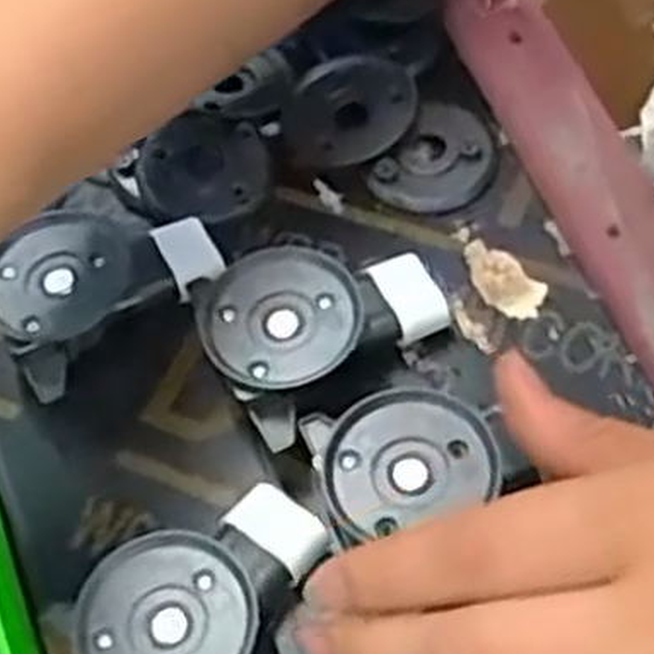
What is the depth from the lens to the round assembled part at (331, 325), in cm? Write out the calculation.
Edges: (227, 386), (420, 257)
Real size across the line of sight ≈ 6.3 cm
Apparent size = √((420 − 227)² + (386 − 257)²) = 232 px
Focal length ≈ 1170 px
Depth = focal length × real size ÷ apparent size = 1170 × 6.3 ÷ 232 = 31.8 cm
